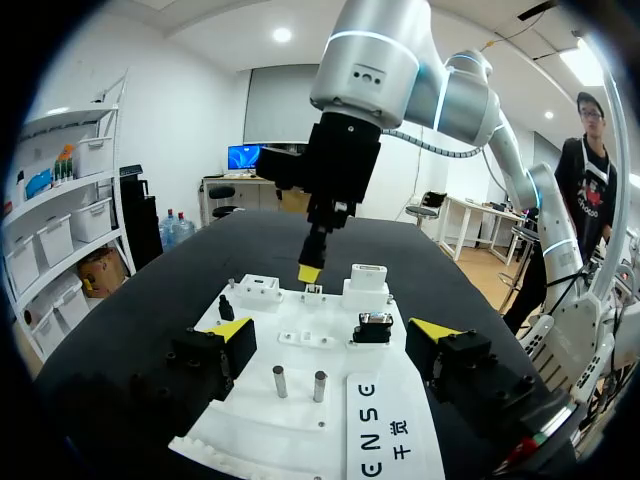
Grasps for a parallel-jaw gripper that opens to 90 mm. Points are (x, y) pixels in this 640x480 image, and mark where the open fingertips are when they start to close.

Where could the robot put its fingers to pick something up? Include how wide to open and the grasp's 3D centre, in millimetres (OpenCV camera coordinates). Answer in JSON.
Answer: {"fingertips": [[336, 337], [402, 337]], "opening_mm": 74, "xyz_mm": [43, 100, 205]}

